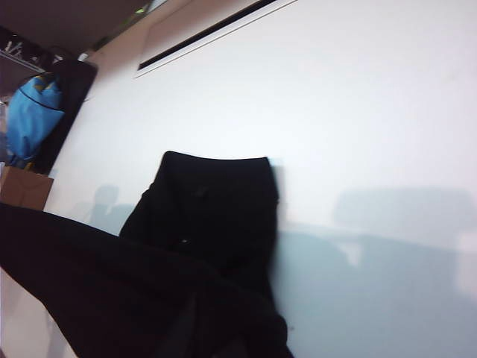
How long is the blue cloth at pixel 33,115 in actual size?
~19.1 cm
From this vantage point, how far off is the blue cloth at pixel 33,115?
~79.3 cm
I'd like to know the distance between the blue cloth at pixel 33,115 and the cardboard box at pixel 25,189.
~17.9 cm
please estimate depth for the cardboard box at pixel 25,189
~74.5 cm
